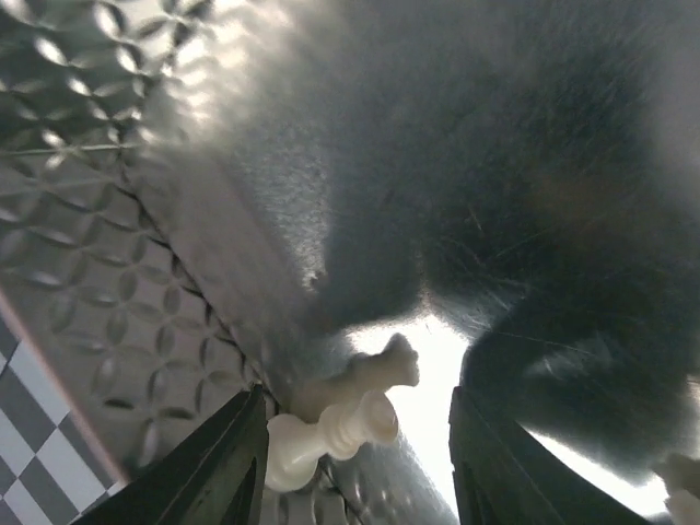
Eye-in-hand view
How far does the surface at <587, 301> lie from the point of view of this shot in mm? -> 82 mm
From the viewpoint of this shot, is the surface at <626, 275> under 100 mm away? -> yes
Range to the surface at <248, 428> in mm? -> 79 mm
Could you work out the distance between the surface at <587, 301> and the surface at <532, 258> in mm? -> 13 mm
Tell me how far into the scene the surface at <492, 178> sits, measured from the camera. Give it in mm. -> 83 mm
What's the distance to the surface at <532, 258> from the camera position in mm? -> 84 mm
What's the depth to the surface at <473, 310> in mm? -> 93 mm
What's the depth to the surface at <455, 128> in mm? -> 83 mm
